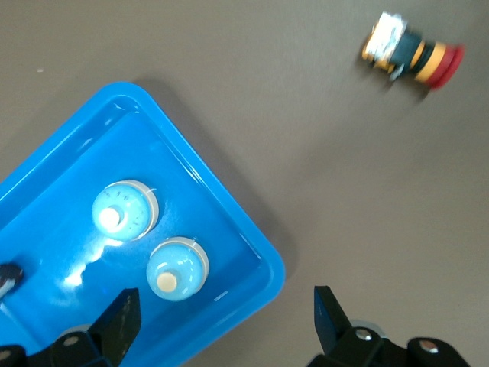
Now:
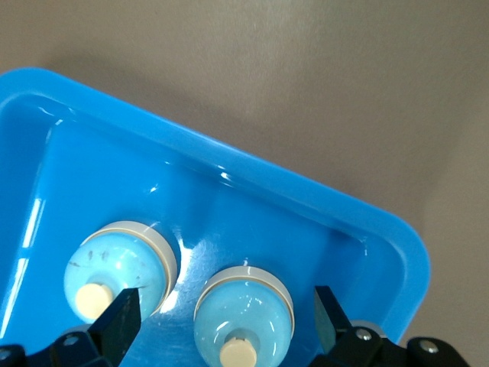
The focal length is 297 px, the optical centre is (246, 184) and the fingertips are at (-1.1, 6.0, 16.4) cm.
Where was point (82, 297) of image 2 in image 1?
[104, 214]
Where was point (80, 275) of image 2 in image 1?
[108, 201]
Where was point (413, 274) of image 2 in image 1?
[272, 286]
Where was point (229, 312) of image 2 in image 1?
[172, 259]
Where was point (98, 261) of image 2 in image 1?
[120, 199]
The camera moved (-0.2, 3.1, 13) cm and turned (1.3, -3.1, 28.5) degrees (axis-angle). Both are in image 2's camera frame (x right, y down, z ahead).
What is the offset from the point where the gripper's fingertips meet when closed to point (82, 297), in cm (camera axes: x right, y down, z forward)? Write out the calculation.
Match in image 1: (104, 214)
Lens distortion: small
Corrected for the turn = (104, 214) rotated by (-1.3, 3.1, -28.5) degrees = (154, 279)
Shift in x = 154 - 82 = 72 px
Pixels from centre = 154 - 246 = -92 px
Depth = (focal length · move right - pixels from centre · move ahead) / shift = (297 · (-0.2) - (-92) · 13) / 72 = (-59.4 - (-1196)) / 72 = 1136.6 / 72 = 15.8 cm
Right of the camera = (x - centre x) · depth / focal length = (82 - 246) · 15.8 / 297 = -8.7 cm
Down from the camera = (y - centre y) · depth / focal length = (297 - 184) · 15.8 / 297 = 6.0 cm
From the fingertips = (right, down, depth) - fingertips = (-8.7, 6.0, 15.8) - (-1.1, 6.0, 16.4) = (-7.6, 0.0, -0.6) cm
Is that point where the fingertips would close? no
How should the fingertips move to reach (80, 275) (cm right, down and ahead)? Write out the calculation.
Match in image 1: (108, 201)
Lens distortion: small
Corrected for the turn = (108, 201) rotated by (-1.3, 3.1, -28.5) degrees = (152, 266)
Shift in x = 152 - 80 = 72 px
Pixels from centre = 152 - 246 = -94 px
Depth = (focal length · move right - pixels from centre · move ahead) / shift = (297 · (-0.2) - (-94) · 13) / 72 = (-59.4 - (-1222)) / 72 = 1162.6 / 72 = 16.1 cm
Right of the camera = (x - centre x) · depth / focal length = (80 - 246) · 16.1 / 297 = -9.0 cm
Down from the camera = (y - centre y) · depth / focal length = (275 - 184) · 16.1 / 297 = 4.9 cm
From the fingertips = (right, down, depth) - fingertips = (-9.0, 4.9, 16.1) - (-1.1, 6.0, 16.4) = (-7.9, -1.1, -0.3) cm
Is that point where the fingertips would close? no
